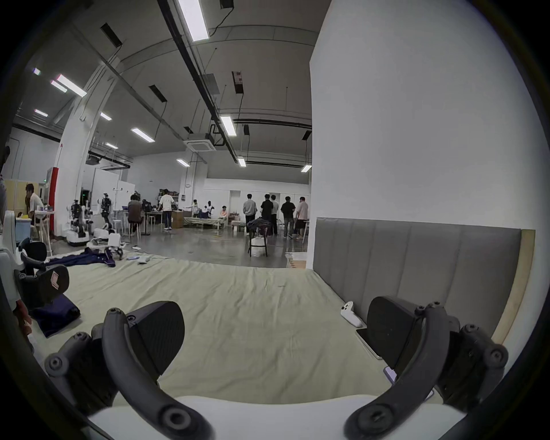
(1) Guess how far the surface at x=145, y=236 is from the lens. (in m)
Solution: 4.05 m
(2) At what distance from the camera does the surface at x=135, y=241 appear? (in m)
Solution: 3.19 m
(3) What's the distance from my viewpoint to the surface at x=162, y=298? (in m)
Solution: 0.52 m
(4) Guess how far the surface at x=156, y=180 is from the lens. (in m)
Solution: 7.09 m
